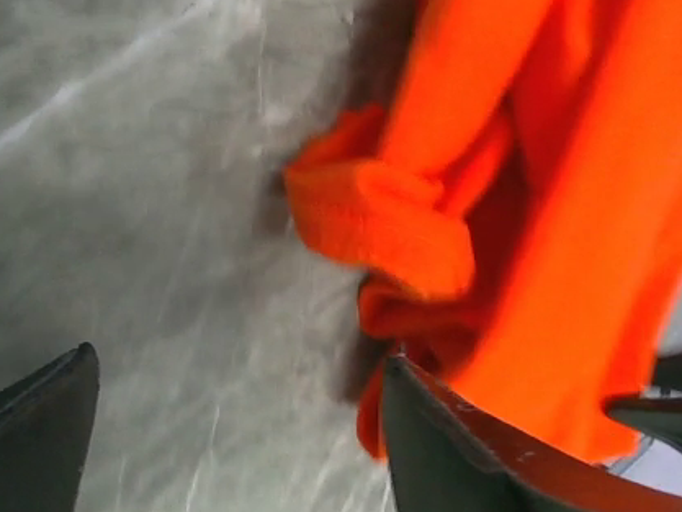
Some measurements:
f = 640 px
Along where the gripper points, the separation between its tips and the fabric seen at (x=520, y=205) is 53 mm.
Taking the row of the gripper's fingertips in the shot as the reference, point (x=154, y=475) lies below it.
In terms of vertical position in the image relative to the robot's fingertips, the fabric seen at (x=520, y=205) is further up.
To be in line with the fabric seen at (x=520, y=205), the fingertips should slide 78 mm to the right.
